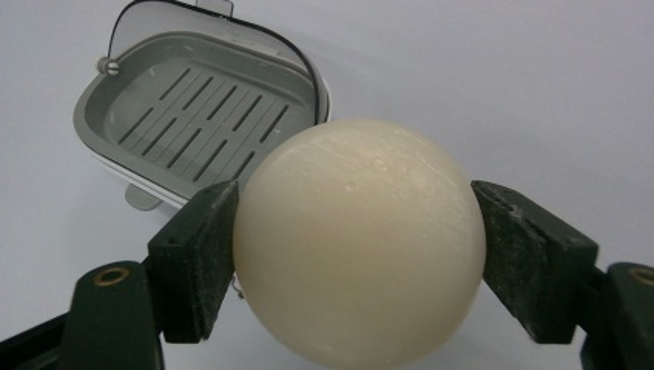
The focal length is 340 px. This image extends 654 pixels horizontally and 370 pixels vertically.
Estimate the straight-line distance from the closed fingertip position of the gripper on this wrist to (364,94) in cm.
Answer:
10.2

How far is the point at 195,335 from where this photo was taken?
6.9cm

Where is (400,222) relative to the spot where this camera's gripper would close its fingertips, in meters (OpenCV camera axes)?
(0.009, 0.002, -0.033)

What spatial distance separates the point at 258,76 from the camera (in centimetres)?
17.6

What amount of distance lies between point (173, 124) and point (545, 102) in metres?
0.191

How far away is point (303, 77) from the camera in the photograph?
165 mm

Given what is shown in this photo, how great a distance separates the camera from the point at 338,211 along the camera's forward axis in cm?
8.0

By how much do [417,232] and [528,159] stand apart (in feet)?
0.400

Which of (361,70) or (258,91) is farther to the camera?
(361,70)

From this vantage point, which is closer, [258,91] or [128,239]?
[258,91]

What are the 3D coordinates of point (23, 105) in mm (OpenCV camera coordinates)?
(-225, -59, 248)

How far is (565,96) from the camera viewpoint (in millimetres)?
172

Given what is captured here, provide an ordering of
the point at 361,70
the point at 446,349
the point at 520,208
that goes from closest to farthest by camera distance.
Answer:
1. the point at 520,208
2. the point at 446,349
3. the point at 361,70

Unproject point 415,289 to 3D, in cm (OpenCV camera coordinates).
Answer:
(2.1, 2.5, 7.9)

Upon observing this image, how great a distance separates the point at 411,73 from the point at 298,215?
143mm

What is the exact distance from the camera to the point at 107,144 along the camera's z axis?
15.7 centimetres

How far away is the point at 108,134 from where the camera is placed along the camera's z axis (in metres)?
0.168

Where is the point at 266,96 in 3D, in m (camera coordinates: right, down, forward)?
(-0.031, -0.046, 0.173)

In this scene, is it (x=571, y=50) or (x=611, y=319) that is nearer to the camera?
(x=611, y=319)

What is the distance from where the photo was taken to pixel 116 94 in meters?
0.180

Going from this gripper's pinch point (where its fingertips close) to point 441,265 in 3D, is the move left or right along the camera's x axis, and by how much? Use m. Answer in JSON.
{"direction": "right", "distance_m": 0.018}

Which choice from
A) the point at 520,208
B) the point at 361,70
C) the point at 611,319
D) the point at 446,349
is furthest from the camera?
the point at 361,70

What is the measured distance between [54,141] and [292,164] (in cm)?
23.6

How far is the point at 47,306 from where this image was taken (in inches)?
7.89

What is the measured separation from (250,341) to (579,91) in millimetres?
213

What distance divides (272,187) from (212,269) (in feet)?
0.079

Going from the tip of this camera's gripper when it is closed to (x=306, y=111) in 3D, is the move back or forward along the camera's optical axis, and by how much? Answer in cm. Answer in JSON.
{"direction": "forward", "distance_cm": 5.5}
